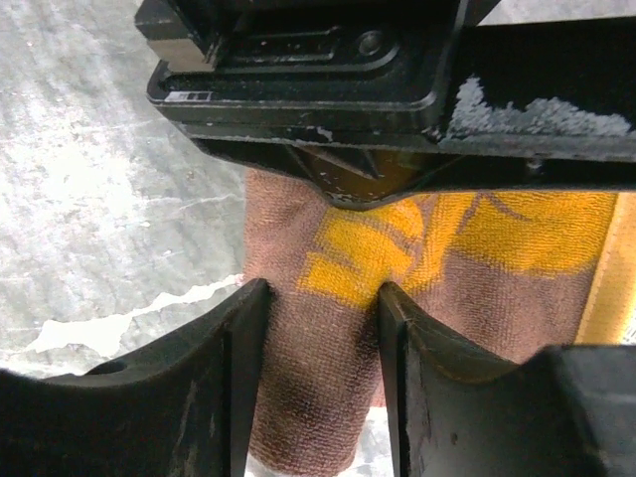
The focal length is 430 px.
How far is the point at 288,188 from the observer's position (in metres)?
0.154

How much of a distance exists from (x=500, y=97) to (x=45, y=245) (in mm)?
170

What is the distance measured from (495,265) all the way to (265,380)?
0.096m

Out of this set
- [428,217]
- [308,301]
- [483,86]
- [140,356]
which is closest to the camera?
[483,86]

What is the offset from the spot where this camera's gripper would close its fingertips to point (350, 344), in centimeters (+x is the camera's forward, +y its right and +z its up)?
(-1.6, 0.9, -1.5)

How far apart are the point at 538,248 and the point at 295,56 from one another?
0.136m

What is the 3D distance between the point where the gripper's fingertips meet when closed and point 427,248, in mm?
43

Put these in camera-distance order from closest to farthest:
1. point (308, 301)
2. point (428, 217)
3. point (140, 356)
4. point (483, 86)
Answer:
1. point (483, 86)
2. point (140, 356)
3. point (308, 301)
4. point (428, 217)

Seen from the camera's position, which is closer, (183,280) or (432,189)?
(432,189)

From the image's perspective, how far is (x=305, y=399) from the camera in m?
0.130

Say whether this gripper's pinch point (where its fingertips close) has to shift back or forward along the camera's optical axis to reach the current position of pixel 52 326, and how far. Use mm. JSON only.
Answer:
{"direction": "forward", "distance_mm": 22}

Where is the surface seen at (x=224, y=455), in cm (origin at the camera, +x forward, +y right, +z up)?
(9.1, -2.0, -4.6)

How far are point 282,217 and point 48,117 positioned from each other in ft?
0.307

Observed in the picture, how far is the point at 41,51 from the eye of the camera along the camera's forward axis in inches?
6.17

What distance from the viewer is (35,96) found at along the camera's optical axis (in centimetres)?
15.9

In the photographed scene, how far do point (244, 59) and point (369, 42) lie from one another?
21 mm

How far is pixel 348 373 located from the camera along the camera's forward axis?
0.133m

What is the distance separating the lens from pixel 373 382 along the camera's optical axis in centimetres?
14.1

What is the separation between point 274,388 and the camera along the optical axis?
13.2cm

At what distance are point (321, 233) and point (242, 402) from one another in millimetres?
57

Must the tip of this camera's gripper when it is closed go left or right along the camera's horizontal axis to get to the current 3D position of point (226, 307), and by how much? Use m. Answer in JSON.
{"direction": "left", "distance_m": 0.025}

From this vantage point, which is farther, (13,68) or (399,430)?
(13,68)

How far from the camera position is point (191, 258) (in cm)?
17.2

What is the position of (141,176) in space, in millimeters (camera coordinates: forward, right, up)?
(166, -67, 24)

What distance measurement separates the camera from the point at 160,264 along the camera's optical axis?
6.76 inches

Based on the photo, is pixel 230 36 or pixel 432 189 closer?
pixel 230 36

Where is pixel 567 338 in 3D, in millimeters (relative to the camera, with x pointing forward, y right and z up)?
(170, 102, -41)
